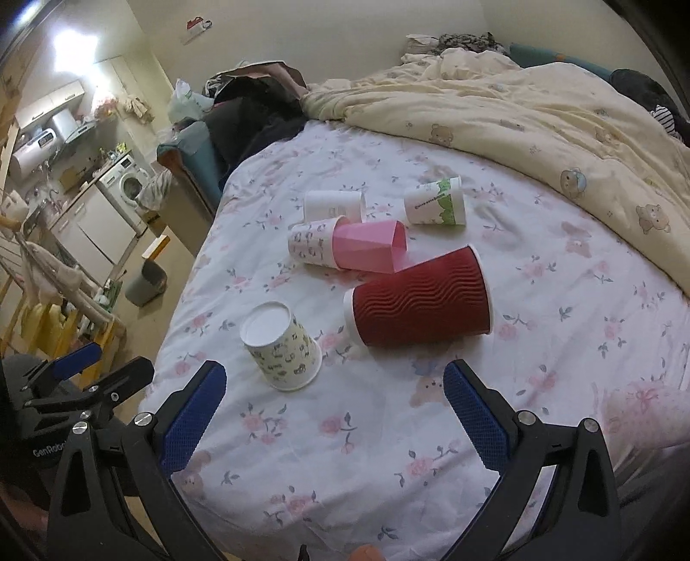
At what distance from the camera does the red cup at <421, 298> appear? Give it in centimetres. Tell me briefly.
Roughly 21.6 cm from the viewpoint.

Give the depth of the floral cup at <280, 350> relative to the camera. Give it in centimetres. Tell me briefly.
About 22.9 cm.

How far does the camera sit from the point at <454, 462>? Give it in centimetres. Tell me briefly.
The point at <454, 462> sits about 15.9 cm away.

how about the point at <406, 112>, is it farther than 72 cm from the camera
Nope.

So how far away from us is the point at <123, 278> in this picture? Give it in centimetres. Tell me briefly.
It's roughly 177.1 cm from the lens.

